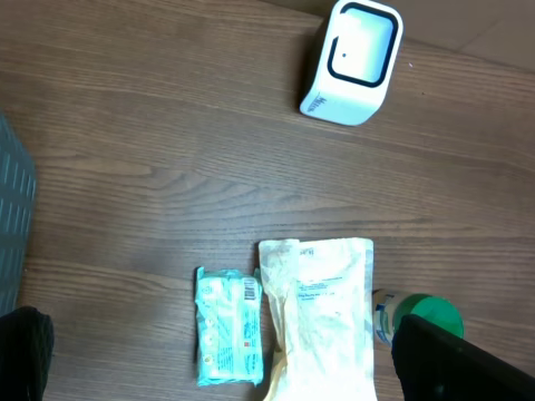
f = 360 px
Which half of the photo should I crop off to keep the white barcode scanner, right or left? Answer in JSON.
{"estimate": "left"}
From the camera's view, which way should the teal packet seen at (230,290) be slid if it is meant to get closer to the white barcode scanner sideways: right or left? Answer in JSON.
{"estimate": "right"}
